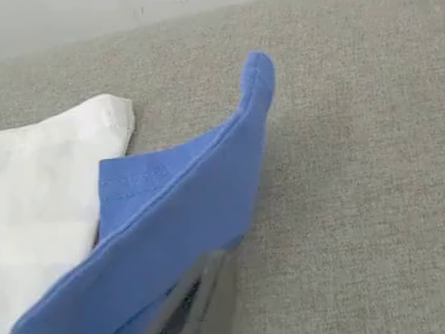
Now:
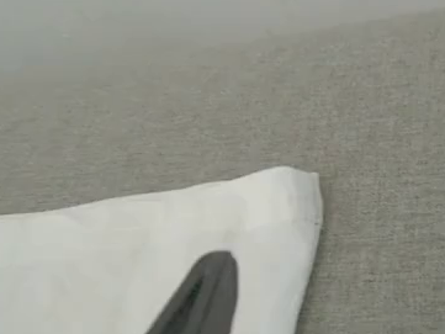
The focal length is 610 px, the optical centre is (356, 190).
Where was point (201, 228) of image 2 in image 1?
[47, 143]
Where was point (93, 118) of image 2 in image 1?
out of view
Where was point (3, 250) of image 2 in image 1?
out of view
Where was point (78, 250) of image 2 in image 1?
out of view
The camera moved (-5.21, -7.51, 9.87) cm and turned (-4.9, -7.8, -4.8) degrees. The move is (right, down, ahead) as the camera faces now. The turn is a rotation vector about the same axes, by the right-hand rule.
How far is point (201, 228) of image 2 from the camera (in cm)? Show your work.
Same point in image 1: (47, 143)
Lens distortion: small
Corrected for the turn = (47, 143) rotated by (4.9, 7.8, 4.8) degrees = (149, 73)
Shift in y = 73 − 228 = -155 px
Pixels from centre = 73 − 190 = -117 px
Depth = (focal length × move down − pixels from centre × move ahead) / shift = (610 × (-7.51) − (-117) × 9.87) / (-155) = (-4581.1 − (-1154.79)) / (-155) = -3426.31 / (-155) = 22.1 cm
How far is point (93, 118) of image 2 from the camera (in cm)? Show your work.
Same point in image 1: out of view, so can't triangulate
Depth ≈ 28.9 cm
